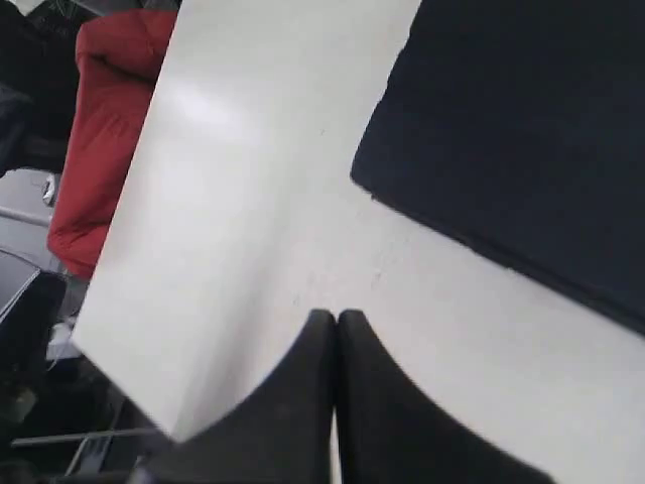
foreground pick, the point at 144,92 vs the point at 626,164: the point at 626,164
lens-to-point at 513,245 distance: 0.303 meters
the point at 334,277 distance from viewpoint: 0.423 meters
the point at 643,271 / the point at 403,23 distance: 0.293 meters
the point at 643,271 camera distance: 0.255 meters
